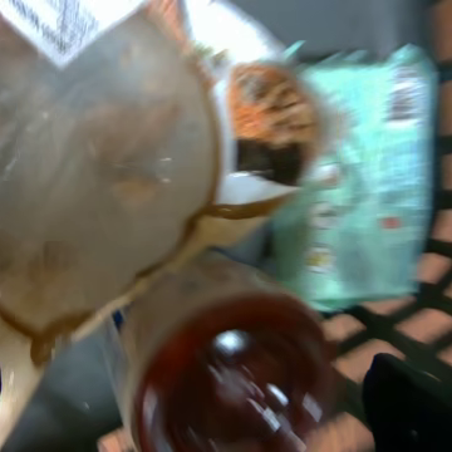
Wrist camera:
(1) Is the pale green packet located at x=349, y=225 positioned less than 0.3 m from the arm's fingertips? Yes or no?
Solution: yes
